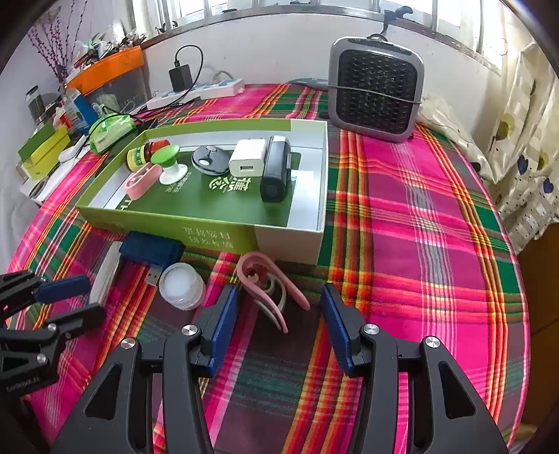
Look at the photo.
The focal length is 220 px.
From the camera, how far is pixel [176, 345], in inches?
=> 2.6 in
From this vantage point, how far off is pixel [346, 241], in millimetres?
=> 147 mm
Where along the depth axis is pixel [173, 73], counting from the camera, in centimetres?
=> 35.1 cm
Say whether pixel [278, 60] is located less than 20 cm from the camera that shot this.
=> no
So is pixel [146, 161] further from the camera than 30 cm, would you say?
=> no
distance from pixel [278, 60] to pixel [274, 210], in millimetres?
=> 454 mm
